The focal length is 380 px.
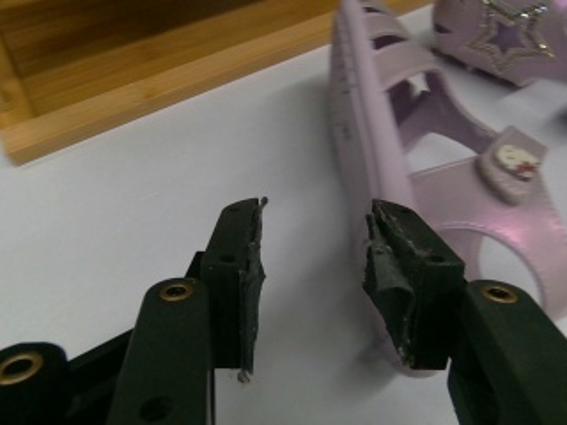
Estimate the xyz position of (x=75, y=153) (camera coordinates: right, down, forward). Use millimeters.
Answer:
(-114, -32, 208)

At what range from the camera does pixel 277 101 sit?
9.23 inches

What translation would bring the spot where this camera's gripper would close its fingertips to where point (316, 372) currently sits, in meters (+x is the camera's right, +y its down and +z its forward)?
(0.002, 0.055, 0.035)

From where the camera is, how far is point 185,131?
21.8cm

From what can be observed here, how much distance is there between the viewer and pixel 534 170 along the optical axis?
0.466ft

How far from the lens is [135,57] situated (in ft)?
0.81

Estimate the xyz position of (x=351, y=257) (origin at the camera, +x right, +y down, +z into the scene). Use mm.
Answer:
(31, 21, 176)

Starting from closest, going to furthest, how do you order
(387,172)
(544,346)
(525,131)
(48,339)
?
(544,346) < (387,172) < (48,339) < (525,131)

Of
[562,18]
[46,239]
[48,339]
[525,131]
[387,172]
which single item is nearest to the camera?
[387,172]

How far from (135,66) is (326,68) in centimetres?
12.4

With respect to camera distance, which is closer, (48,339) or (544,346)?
(544,346)

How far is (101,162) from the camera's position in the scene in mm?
204

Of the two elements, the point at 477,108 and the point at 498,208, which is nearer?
the point at 498,208

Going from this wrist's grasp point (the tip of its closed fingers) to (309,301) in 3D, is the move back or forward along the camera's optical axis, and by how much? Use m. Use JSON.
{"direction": "forward", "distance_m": 0.051}

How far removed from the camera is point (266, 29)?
26.9cm

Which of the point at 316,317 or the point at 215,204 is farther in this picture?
the point at 215,204

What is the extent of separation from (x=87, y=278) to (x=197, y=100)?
0.404ft

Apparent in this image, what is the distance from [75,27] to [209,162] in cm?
16.0

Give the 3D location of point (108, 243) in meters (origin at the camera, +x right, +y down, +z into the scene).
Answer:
(-0.081, 0.014, 0.177)

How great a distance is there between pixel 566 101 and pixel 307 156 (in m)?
0.17

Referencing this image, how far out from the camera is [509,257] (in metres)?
0.18

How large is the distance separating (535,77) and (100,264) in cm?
25.4

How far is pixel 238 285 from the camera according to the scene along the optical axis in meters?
0.07

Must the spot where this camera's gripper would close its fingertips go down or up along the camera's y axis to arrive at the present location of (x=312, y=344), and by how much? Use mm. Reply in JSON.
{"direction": "down", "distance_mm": 46}

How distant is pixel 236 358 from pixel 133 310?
0.324ft

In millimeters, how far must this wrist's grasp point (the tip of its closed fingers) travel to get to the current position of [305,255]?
65

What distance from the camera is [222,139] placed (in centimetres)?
21.6
